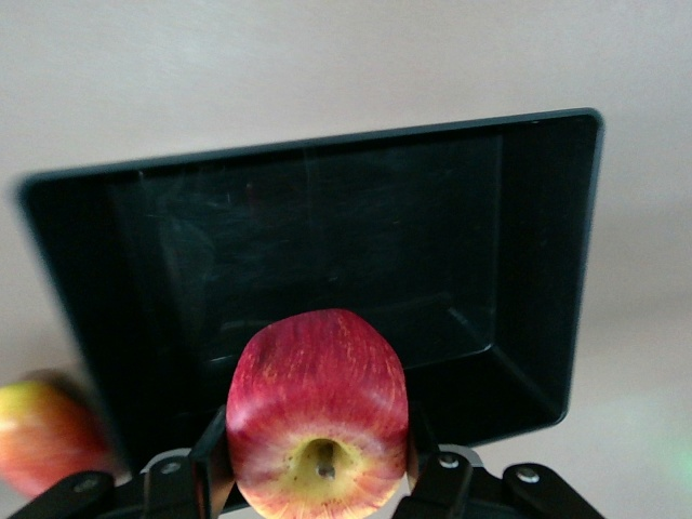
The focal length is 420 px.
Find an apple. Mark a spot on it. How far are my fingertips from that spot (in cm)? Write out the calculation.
Where the fingertips would meet: pixel (323, 422), depth ≈ 16.4 cm
Apple: pixel (318, 406), depth ≈ 11.9 cm
Forward = object depth - fingertip depth = 11.9 - 16.4 = -4.5 cm
Right of the fingertips ≈ 0.2 cm
Down from the fingertips ≈ -2.2 cm
Total distance = √(forward² + right² + down²) = √((-4.5)² + 0.2² + (-2.2)²) = 5.0 cm
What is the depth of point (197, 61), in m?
0.278
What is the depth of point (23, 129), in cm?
26.9
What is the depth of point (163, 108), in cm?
28.3
